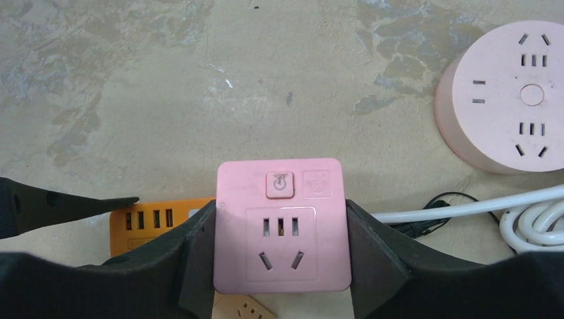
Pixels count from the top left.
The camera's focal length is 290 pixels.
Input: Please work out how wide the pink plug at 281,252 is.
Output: 5.7 centimeters
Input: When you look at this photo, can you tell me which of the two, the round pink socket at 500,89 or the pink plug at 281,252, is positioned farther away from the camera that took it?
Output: the round pink socket
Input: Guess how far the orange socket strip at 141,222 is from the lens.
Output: 20.5 centimeters
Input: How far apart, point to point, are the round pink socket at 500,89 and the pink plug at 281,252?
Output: 17.7 centimeters
